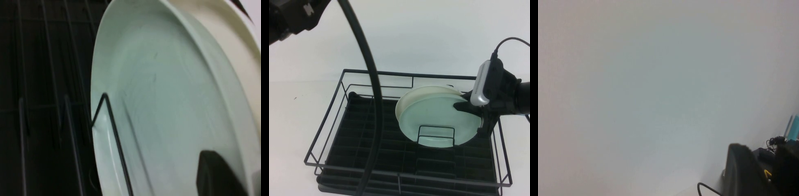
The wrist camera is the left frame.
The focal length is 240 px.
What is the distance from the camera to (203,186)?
107 millimetres

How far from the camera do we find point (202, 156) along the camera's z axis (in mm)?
110

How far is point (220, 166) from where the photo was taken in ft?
0.32

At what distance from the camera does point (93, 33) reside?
32.4 centimetres

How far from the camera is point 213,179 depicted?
89 mm

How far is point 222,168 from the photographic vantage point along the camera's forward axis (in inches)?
3.80
